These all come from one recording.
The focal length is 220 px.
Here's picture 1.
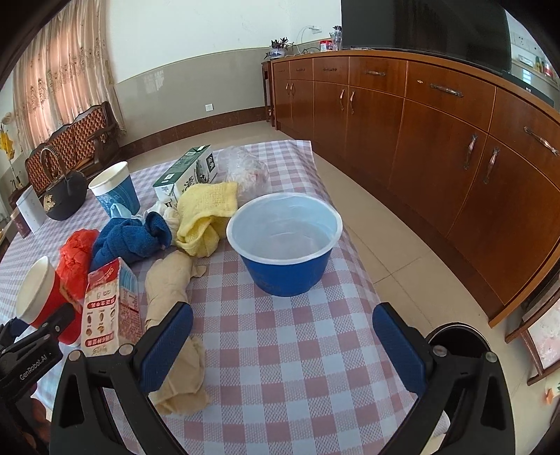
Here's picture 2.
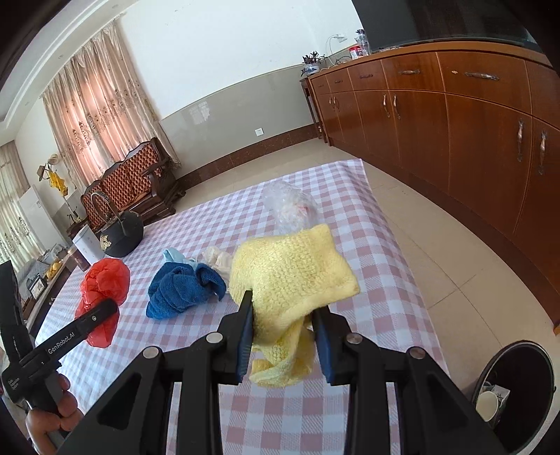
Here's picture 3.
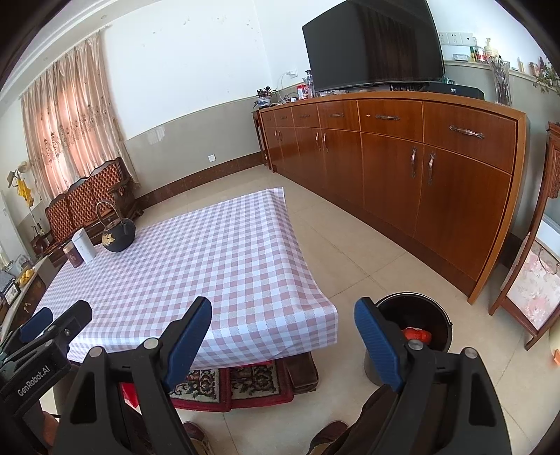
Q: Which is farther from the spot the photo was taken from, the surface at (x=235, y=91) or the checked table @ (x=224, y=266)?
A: the surface at (x=235, y=91)
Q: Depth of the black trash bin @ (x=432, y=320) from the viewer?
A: around 46.8cm
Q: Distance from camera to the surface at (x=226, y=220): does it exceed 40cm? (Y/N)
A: Y
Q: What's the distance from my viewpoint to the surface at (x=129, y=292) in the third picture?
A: around 41.9cm
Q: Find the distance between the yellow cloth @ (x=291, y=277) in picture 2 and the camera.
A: around 10.0cm
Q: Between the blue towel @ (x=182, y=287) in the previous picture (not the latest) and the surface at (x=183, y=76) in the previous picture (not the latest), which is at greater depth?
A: the surface at (x=183, y=76) in the previous picture (not the latest)
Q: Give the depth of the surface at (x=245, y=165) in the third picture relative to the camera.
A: around 279.4cm
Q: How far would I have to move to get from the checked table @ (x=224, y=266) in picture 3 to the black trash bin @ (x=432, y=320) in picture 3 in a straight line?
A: around 57.1cm
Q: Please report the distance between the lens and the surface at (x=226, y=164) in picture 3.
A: around 269.1cm
